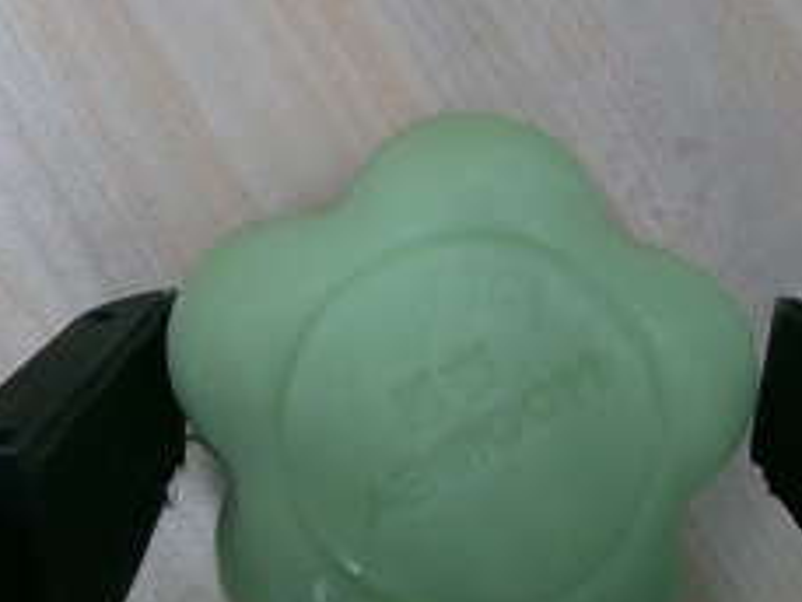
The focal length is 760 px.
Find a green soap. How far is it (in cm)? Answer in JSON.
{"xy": [464, 372], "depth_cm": 7.5}
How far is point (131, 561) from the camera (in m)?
0.077
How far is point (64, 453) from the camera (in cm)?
6.5
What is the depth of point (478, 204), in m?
0.078
